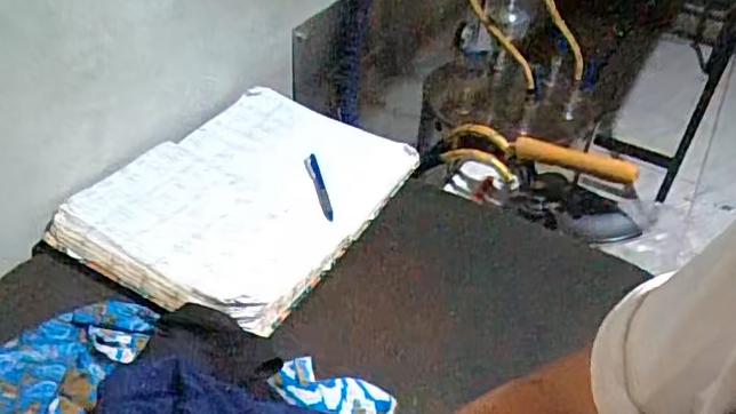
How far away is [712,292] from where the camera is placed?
292 millimetres

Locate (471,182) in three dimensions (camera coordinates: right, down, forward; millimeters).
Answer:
(164, -39, 1062)

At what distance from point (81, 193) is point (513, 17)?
1001mm

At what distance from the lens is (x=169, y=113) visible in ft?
3.169

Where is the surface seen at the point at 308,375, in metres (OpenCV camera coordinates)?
(-0.063, 0.177, 0.705)

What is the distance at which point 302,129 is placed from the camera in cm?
104.4

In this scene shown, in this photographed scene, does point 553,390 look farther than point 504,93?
No

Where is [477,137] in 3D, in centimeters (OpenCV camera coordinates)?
(16.8, -10.6, 103.1)

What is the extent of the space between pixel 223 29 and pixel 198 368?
60.7cm

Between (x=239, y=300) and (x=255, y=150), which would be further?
(x=255, y=150)

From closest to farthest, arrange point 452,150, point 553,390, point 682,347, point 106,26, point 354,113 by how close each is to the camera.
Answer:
point 682,347, point 553,390, point 106,26, point 452,150, point 354,113

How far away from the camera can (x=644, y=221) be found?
1.068m

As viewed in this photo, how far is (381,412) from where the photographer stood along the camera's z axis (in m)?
0.662

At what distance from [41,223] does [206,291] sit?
0.819 ft

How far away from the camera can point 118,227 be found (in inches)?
32.10

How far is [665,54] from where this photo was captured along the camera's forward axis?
249.7cm

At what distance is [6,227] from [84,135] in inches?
5.52

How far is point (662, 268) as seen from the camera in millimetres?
942

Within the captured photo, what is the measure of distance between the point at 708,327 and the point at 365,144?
759 millimetres

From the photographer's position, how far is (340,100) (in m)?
1.498

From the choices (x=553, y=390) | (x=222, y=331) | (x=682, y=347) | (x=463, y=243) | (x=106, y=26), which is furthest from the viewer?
(x=463, y=243)

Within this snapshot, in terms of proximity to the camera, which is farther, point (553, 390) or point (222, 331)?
point (222, 331)

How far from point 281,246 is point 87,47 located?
1.091 ft
